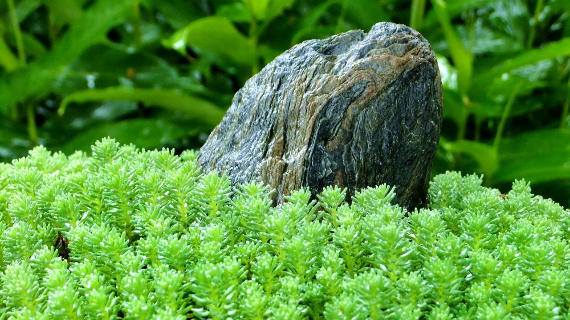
which one is more distant the broad green leaf located at (152,99) or the weathered stone -> the broad green leaf
